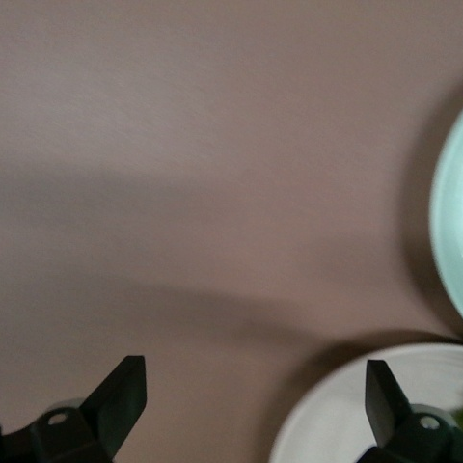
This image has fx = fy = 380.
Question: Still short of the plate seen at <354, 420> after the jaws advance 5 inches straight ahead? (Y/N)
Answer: N.

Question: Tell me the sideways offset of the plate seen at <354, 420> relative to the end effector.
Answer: Right 5.9 centimetres.

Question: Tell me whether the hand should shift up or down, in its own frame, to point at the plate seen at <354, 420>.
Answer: Down.

